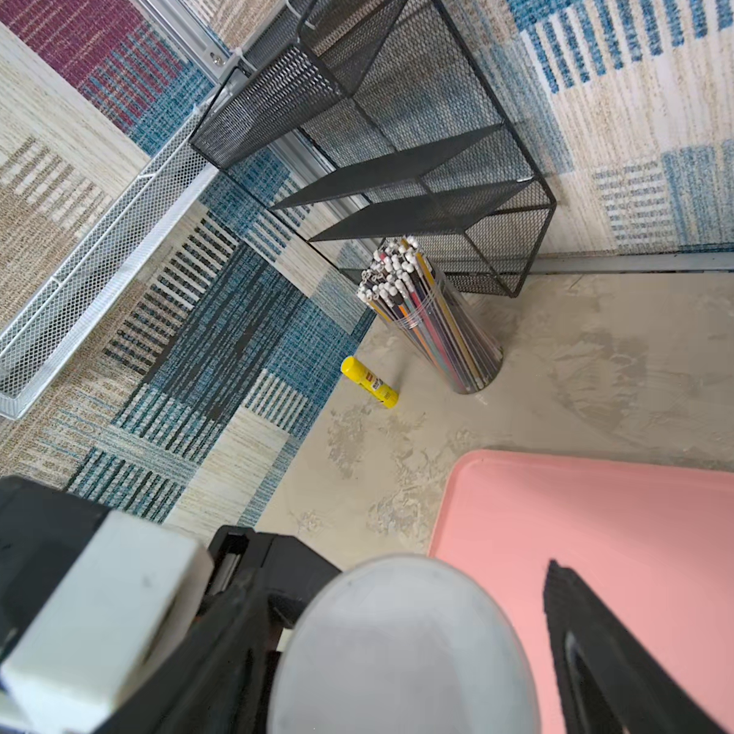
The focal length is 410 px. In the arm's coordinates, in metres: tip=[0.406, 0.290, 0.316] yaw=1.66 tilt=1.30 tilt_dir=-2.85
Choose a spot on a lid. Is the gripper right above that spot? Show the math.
Lid: at (399, 648)
Going straight down, the gripper lands at: (409, 598)
Error right in the image ~ 0.000 m
Error up in the image ~ -0.010 m
Image right, in the arm's axes = (cos(yaw), sin(yaw)) = (cos(1.66), sin(1.66)) = (-0.089, 0.996)
Image up, in the arm's axes = (-sin(yaw), cos(yaw)) = (-0.996, -0.089)
Move = error right * image right + error up * image up = 0.000 * (-0.089, 0.996) + (-0.010) * (-0.996, -0.089) = (0.010, 0.001) m
Target = tip + move = (0.406, 0.290) + (0.010, 0.001) = (0.416, 0.291) m
Length of the move = sqrt(0.010**2 + 0.001**2) = 0.010 m
Lined up (within 0.02 m)? 0.010 < 0.02, so yes
